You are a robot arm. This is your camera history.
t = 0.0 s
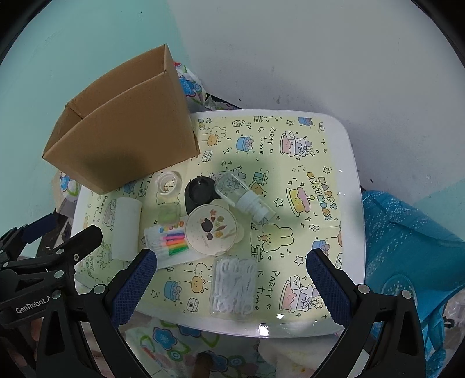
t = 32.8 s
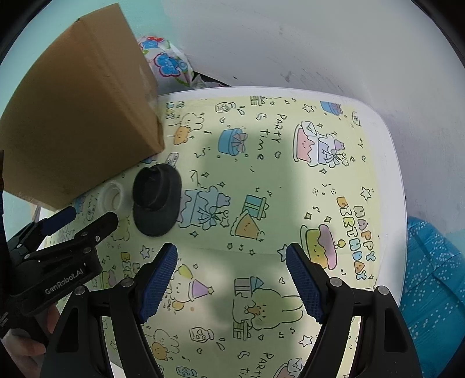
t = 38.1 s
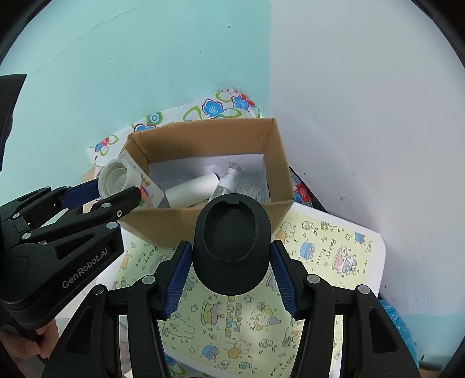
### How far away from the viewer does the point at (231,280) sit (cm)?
10.2

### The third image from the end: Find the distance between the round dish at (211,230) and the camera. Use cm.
24.7

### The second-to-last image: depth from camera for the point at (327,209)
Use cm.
13.6

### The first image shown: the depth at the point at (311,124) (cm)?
29.5

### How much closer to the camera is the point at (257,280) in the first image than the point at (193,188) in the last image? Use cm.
12.6

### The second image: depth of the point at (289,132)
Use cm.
16.1

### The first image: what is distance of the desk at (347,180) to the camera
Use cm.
25.1

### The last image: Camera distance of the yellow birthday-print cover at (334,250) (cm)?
29.3

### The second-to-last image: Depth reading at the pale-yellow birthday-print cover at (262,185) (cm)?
15.2

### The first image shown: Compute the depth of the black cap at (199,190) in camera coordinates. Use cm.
27.1

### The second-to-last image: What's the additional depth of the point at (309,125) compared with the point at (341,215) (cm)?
2.8

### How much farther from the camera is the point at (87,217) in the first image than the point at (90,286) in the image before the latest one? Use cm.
14.6

